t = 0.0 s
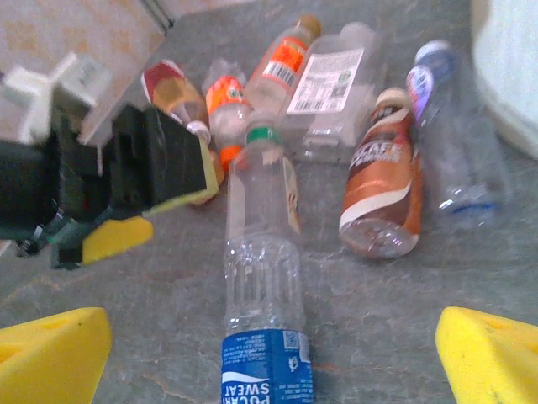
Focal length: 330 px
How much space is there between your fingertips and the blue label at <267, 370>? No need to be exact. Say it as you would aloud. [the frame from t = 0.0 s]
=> one hundred thirty-two millimetres
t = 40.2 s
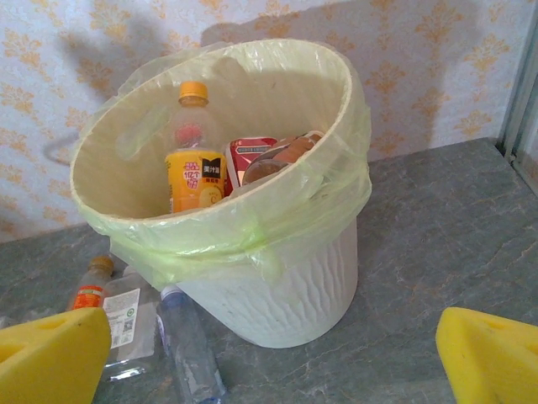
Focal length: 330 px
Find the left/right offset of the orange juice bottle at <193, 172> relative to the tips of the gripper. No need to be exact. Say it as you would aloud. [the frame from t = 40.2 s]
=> left by seventy-seven millimetres
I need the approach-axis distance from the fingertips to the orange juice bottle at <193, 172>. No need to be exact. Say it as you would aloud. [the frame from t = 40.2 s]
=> two hundred thirty-two millimetres
